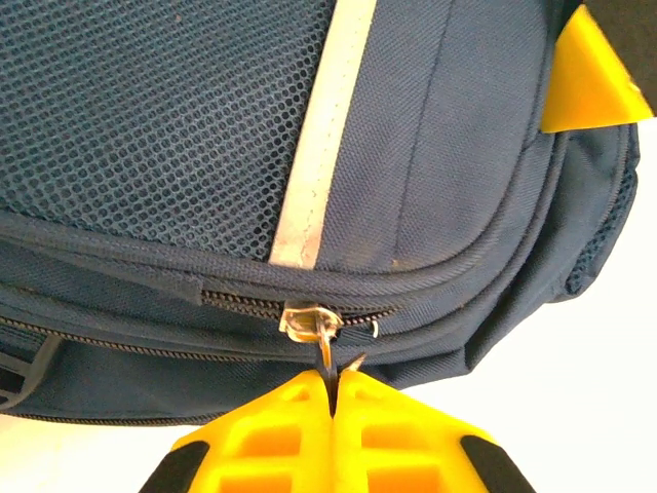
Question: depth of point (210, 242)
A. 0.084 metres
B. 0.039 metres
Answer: A

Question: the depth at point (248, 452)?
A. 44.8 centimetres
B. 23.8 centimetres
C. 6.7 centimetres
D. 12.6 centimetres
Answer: C

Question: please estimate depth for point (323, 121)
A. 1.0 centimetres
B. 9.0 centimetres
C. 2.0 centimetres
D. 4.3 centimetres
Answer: B

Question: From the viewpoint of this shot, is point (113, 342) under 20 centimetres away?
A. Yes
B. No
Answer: A

